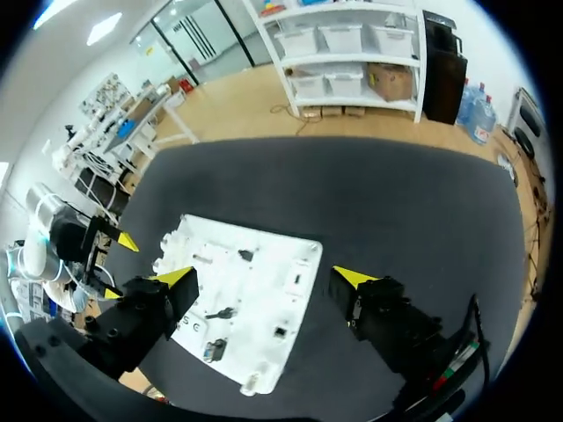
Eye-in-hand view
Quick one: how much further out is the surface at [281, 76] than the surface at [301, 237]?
35.6 inches

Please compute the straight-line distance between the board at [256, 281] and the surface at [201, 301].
4.3 inches

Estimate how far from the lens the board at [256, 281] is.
10.1 inches

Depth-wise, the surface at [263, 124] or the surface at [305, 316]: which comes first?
the surface at [305, 316]

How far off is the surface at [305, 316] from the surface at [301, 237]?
4.6 inches

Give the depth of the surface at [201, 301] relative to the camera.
10.6 inches

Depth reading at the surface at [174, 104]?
110.9 inches

